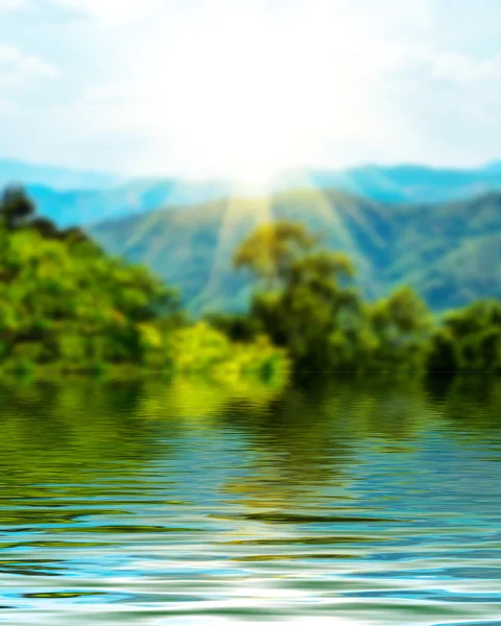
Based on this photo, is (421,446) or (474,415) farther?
(474,415)

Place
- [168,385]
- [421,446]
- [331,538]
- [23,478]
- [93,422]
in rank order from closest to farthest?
1. [331,538]
2. [23,478]
3. [421,446]
4. [93,422]
5. [168,385]

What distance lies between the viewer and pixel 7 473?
2242cm

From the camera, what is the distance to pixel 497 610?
34.3 feet

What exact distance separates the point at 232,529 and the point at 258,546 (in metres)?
1.47

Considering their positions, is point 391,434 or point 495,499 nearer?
point 495,499

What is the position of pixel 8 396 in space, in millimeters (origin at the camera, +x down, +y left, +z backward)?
(3394, 9760, -55656)

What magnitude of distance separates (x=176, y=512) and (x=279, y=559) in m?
4.19

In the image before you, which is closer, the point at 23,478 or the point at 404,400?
the point at 23,478

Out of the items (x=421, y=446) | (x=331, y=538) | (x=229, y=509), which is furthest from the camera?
(x=421, y=446)

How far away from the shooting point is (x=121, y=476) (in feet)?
72.7

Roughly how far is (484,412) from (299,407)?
22.0ft

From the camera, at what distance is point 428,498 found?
18734 millimetres

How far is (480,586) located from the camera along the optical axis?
37.9ft

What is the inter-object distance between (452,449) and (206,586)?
55.7 feet

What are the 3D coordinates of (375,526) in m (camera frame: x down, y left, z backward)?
(2.43, -1.42, -15.66)

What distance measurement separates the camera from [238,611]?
34.4ft

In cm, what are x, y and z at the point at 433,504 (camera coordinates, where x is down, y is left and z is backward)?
(250, -239, -1795)

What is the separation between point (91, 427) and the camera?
35281mm

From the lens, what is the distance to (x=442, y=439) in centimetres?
3091

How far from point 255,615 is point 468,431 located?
23.9 metres

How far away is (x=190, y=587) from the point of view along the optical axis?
11539mm

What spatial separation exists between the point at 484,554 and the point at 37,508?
21.0 feet
